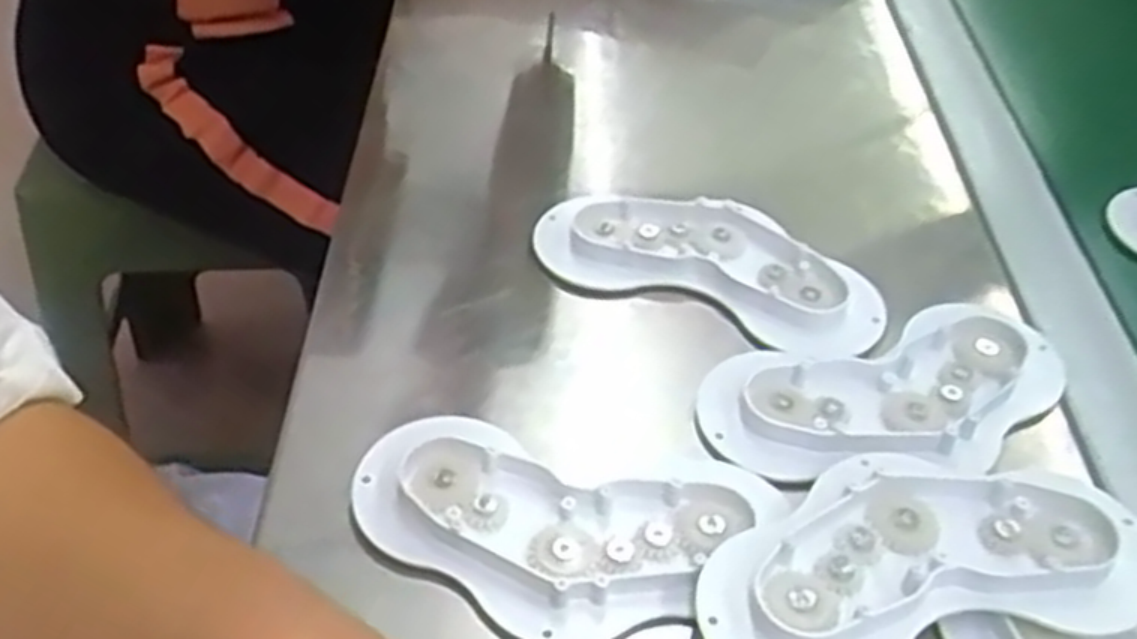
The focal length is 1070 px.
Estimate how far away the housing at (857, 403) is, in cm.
41.3
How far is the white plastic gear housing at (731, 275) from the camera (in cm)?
46.3
